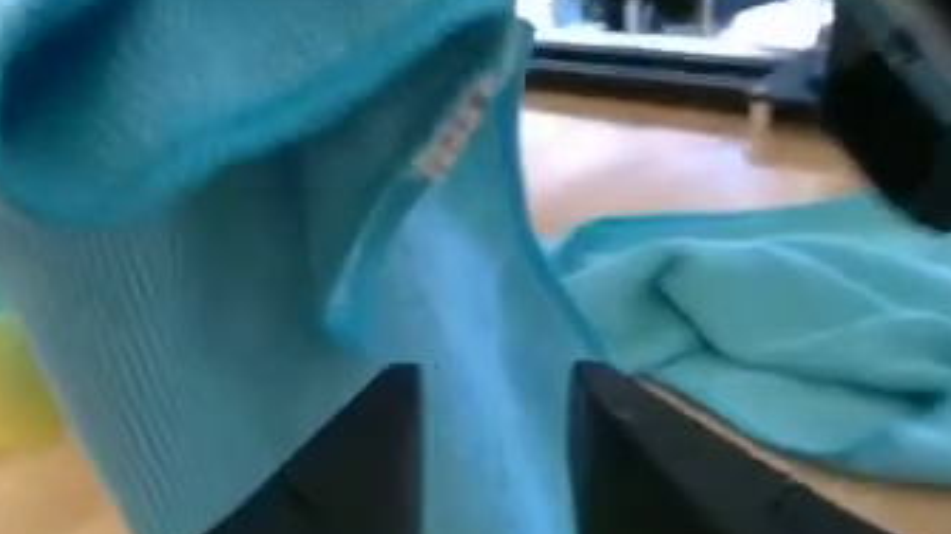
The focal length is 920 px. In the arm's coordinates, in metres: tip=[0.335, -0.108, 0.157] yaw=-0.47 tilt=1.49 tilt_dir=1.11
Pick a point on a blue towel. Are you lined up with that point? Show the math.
Blue towel: at (191, 100)
Where the gripper would land if it went straight down: below the picture
Offset right in the picture ~ -0.032 m
Offset up in the picture ~ 0.010 m
Picture right, in the arm's axes = (cos(yaw), sin(yaw)) = (cos(-0.47), sin(-0.47)) = (0.892, -0.453)
Picture up, in the arm's axes = (-sin(yaw), cos(yaw)) = (0.453, 0.892)
Move = offset right * picture right + offset up * picture up = -0.032 * (0.892, -0.453) + 0.010 * (0.453, 0.892) = (-0.024, 0.023) m
Target = tip + move = (0.335, -0.108) + (-0.024, 0.023) = (0.311, -0.085) m
Length of the move = sqrt((-0.024)**2 + 0.023**2) = 0.033 m
Lined up (within 0.02 m)? 0.033 >= 0.02, so no
